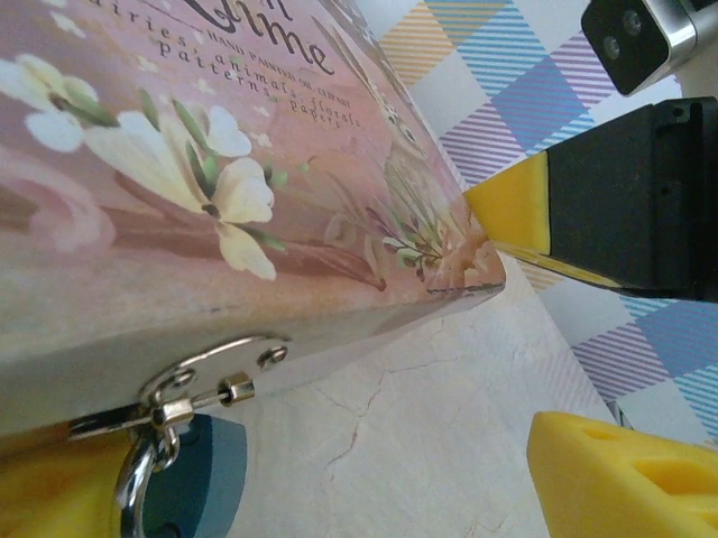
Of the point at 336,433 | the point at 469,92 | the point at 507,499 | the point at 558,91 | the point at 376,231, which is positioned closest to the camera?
the point at 376,231

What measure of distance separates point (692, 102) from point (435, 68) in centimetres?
55.7

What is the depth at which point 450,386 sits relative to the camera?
10.42 inches

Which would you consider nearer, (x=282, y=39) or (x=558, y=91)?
(x=282, y=39)

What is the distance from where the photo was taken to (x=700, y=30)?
0.150m

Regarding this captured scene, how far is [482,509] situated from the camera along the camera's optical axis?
8.80 inches

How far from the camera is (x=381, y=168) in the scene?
10.7 cm

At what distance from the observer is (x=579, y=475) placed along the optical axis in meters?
0.075

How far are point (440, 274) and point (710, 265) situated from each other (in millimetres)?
96

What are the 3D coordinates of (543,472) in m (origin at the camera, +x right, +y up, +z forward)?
(0.038, -0.040, 0.087)

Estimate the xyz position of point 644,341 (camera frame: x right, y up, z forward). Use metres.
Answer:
(0.384, -0.093, 0.574)

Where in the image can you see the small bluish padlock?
[200, 485]

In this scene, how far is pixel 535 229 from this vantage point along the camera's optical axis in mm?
144

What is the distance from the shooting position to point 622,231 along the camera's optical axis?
0.138 m

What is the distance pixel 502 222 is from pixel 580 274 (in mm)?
32

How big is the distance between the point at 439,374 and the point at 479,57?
515 mm

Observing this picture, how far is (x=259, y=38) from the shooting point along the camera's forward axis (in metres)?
0.094

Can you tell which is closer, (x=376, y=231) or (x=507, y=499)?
(x=376, y=231)
